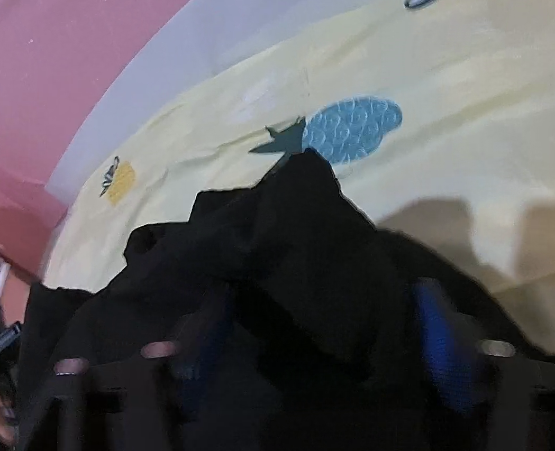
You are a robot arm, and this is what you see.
Query: Determine whether pixel x=552, y=384 is positioned farther from the camera than the blue pineapple @ x=354, y=128. Return a boolean.
Result: False
Query: What's the distance to pixel x=452, y=154 from the camera position?
Result: I'd say 21.4 cm.
Query: the depth at pixel x=461, y=332?
Result: 7.8 cm or so.
